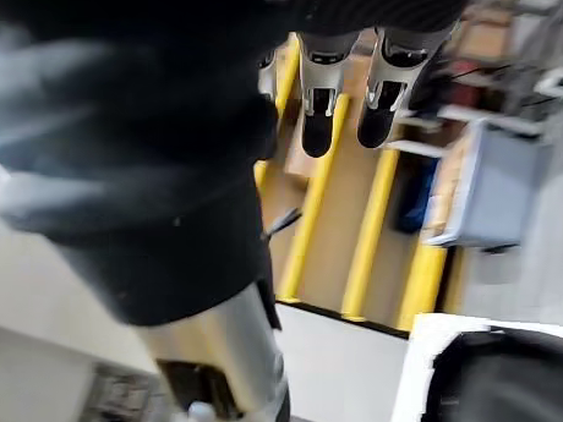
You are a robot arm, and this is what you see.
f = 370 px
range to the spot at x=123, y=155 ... 64 mm.
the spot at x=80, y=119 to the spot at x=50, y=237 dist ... 33 mm.
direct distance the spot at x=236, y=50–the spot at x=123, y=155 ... 27 mm.
